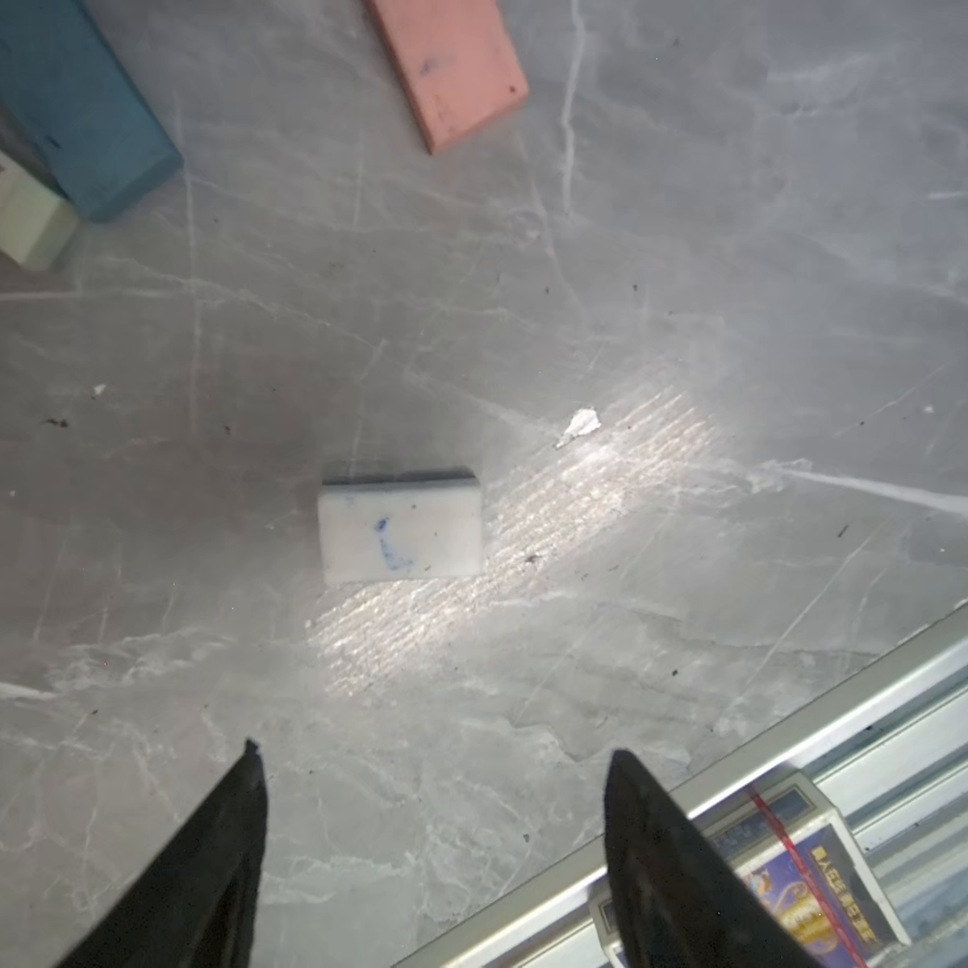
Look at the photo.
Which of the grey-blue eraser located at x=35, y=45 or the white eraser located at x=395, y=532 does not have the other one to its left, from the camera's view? the grey-blue eraser
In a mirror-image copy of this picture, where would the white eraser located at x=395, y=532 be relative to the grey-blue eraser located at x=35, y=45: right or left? left
